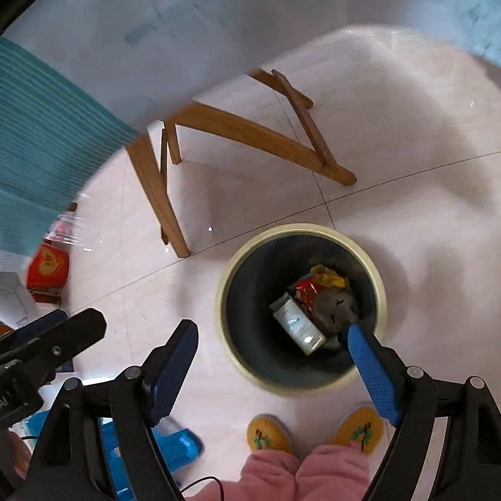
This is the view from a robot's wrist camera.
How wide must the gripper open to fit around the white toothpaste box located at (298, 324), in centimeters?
approx. 5.4 centimeters
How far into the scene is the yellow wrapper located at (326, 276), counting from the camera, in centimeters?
approx. 49.1 centimeters
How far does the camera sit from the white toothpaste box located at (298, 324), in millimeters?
approx. 477 millimeters
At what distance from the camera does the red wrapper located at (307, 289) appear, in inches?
approx. 19.7 inches
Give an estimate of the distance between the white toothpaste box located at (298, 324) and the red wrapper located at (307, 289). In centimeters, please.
approx. 7.6 centimeters
